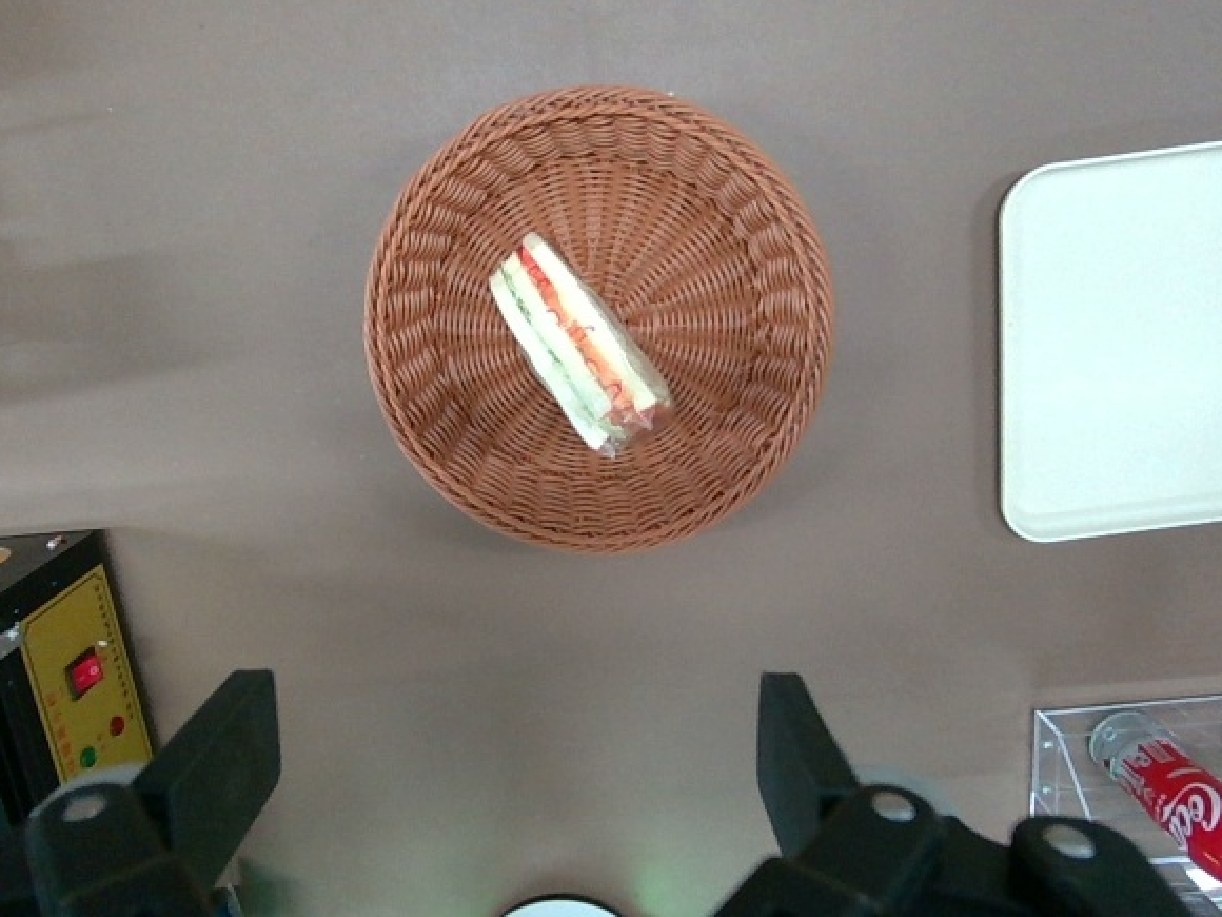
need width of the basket approx. 29.1 cm
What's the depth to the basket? approx. 54.6 cm
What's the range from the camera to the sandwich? approx. 47.1 cm
